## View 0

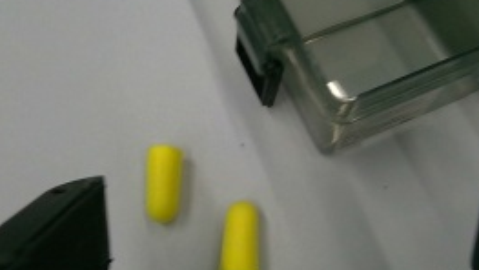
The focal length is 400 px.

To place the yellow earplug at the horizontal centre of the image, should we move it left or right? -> right
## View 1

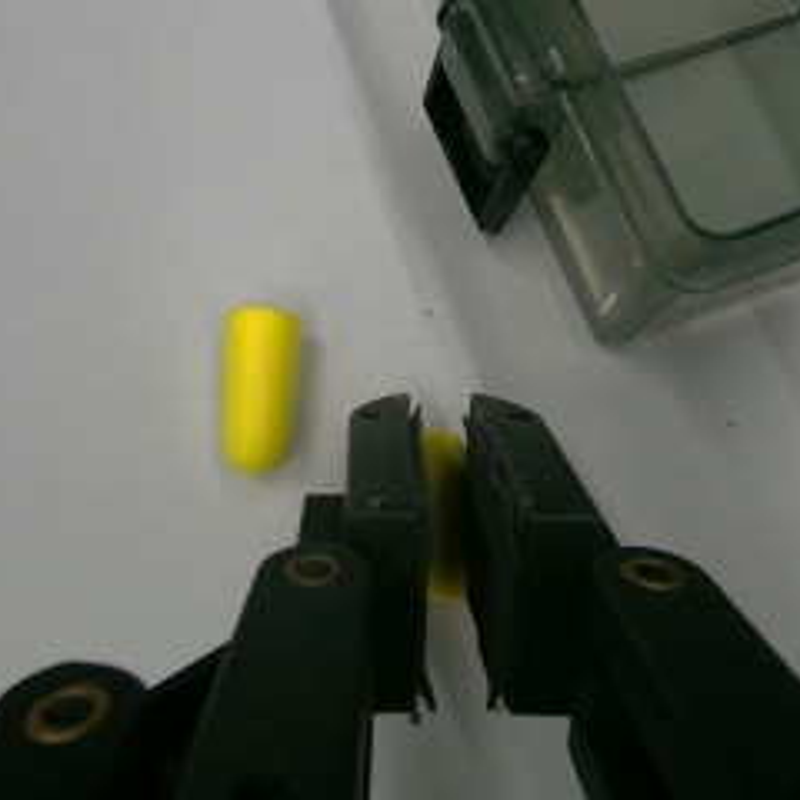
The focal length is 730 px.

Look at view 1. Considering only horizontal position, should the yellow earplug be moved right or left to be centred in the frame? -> right
